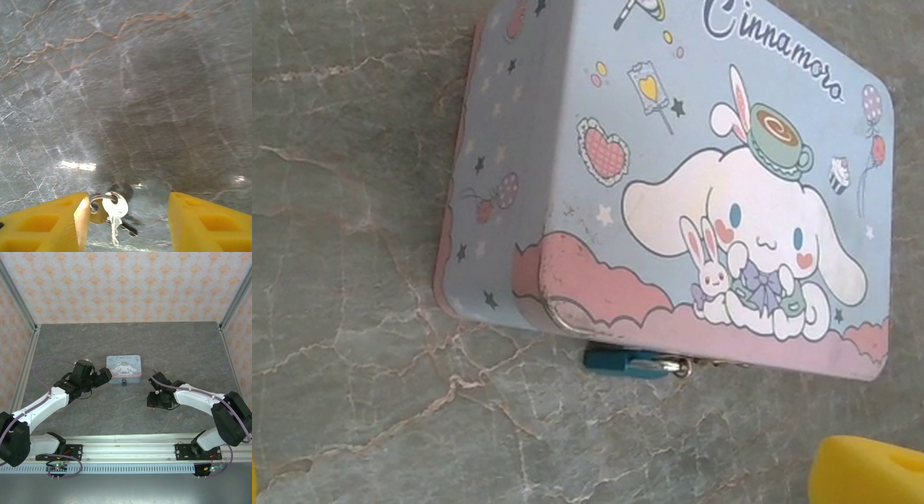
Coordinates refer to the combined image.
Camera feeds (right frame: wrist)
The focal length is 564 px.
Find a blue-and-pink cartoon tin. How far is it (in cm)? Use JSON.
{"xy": [688, 152], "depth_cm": 17.3}
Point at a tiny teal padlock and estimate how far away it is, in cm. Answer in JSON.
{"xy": [623, 361], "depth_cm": 22.0}
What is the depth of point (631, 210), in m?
0.16
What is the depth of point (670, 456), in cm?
26.0
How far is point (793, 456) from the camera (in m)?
0.31
